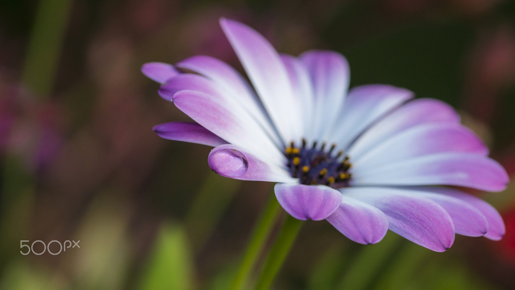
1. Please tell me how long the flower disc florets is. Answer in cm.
1.2 centimeters
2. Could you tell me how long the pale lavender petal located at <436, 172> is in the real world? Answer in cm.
2.4 centimeters
